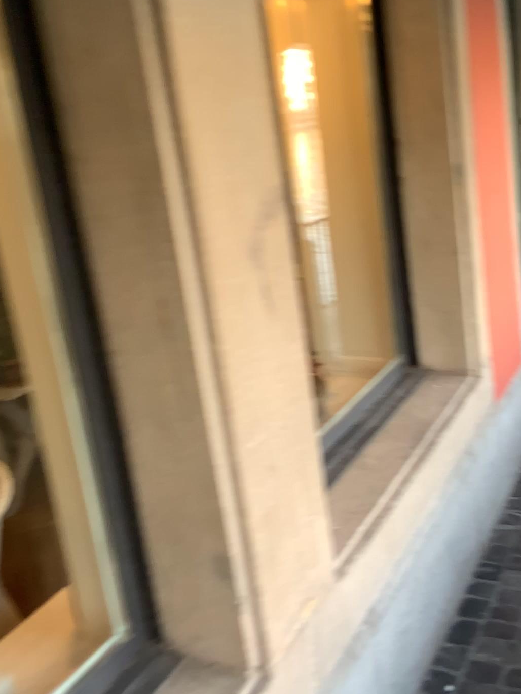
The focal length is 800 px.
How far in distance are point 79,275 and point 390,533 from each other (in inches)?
42.1

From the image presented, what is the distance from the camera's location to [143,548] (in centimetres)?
146

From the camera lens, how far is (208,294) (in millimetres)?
1278

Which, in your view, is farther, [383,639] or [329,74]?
[329,74]

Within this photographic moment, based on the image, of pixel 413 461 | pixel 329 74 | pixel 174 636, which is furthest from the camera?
pixel 329 74

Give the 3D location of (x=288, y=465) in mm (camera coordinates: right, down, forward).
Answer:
(52, 222, 1514)

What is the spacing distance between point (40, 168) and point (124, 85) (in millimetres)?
207

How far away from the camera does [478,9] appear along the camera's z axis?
277 centimetres

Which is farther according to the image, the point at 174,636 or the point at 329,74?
the point at 329,74

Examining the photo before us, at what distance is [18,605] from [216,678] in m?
1.85

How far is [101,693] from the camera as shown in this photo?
141 cm

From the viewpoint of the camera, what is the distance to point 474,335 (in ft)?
8.80

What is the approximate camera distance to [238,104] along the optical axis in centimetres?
134

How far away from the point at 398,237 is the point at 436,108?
17.1 inches

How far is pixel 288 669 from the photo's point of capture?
153cm

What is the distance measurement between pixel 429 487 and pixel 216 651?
38.2 inches

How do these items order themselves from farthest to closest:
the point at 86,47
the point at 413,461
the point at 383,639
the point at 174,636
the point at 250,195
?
the point at 413,461 → the point at 383,639 → the point at 174,636 → the point at 250,195 → the point at 86,47

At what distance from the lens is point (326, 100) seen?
2720mm

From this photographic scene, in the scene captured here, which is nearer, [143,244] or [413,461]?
[143,244]

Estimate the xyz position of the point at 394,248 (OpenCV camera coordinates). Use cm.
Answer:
(46, -34, 273)

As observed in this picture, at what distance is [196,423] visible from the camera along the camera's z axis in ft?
4.30

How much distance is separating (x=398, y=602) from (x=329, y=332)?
1.22 meters

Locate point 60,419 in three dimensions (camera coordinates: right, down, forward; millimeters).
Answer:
(-362, 131, 1473)
